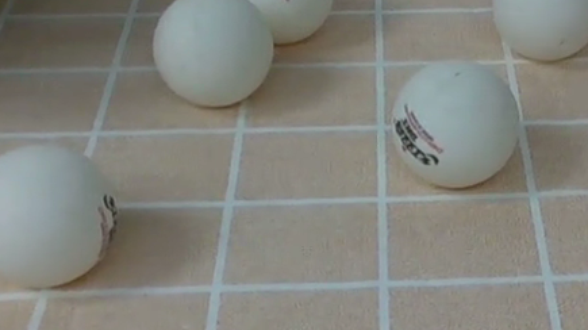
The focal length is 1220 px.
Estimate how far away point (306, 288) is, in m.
0.351
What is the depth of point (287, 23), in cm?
43.7
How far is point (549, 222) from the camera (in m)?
0.376
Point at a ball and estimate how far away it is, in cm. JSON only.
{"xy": [453, 112], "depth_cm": 36.4}
